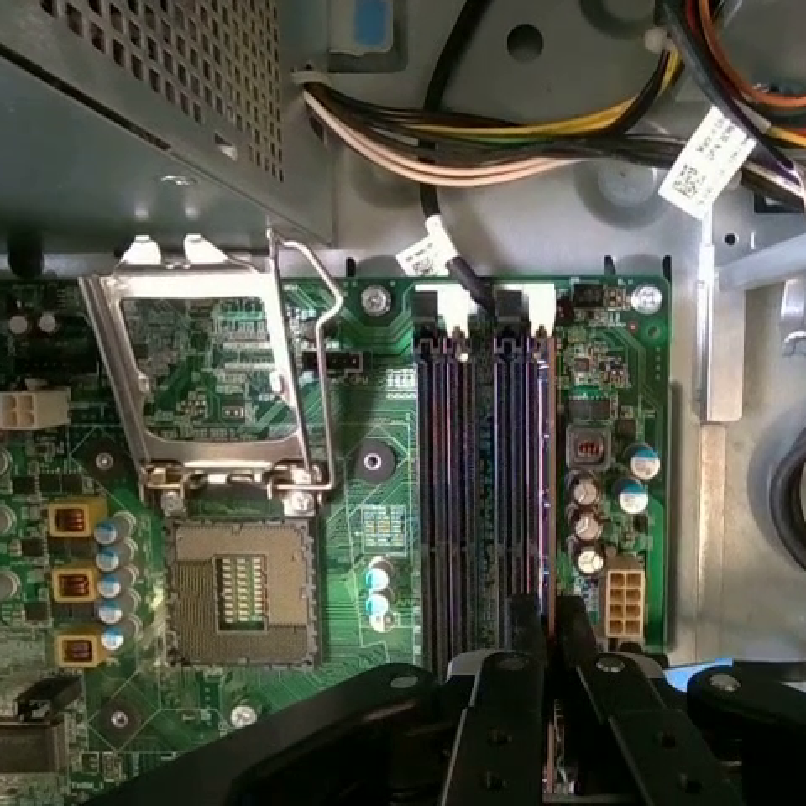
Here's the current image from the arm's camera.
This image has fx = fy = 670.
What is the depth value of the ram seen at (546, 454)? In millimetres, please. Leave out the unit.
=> 171
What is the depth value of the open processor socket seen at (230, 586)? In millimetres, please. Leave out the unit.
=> 184
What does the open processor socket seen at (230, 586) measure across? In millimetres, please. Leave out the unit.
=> 39
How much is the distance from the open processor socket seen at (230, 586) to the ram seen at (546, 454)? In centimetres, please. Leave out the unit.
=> 9.6
